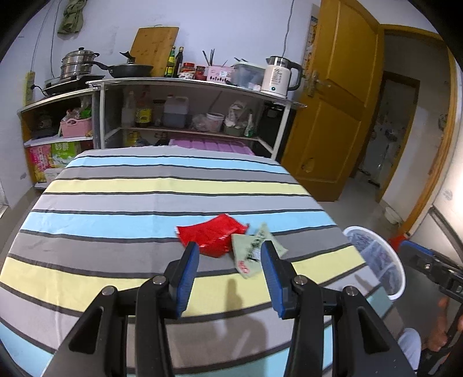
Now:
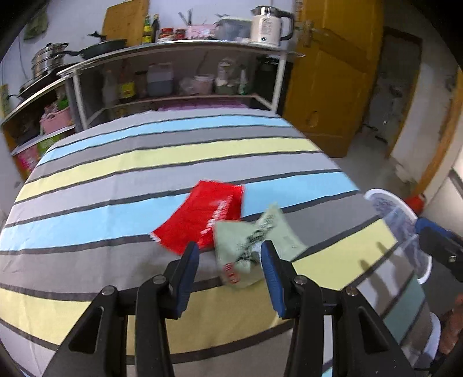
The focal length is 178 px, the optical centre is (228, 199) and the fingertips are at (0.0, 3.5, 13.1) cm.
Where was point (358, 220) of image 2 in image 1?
[331, 245]
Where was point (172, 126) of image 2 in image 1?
[196, 162]
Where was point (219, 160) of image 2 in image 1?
[234, 195]
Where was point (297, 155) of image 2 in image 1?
[291, 197]
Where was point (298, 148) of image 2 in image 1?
[292, 191]
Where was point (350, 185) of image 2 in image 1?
[330, 221]
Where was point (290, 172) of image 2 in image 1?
[284, 209]
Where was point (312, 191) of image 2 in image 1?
[298, 223]
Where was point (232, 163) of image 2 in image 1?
[243, 199]
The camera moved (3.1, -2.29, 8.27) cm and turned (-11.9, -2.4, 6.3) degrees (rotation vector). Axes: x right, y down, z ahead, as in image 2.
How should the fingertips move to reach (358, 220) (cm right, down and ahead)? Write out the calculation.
In image 1: (331, 245)
Lens distortion: too large to triangulate
Depth ≈ 17.8 cm
Right of the camera ≈ 16.2 cm
Down from the camera ≈ 2.7 cm
From the fingertips = (right, down, depth) - fingertips = (16.2, 2.7, 17.8) - (0.0, 3.5, 13.1) = (16.2, -0.8, 4.7) cm
If I closed now, would that point be between the fingertips? no
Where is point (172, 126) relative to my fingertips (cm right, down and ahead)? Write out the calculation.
In image 1: (196, 162)
Lens distortion: too large to triangulate
Depth ≈ 29.7 cm
Right of the camera ≈ -10.3 cm
Down from the camera ≈ -13.4 cm
From the fingertips = (right, down, depth) - fingertips = (-10.3, -13.4, 29.7) - (0.0, 3.5, 13.1) = (-10.3, -16.9, 16.6) cm
If I closed now, would that point be between the fingertips? no
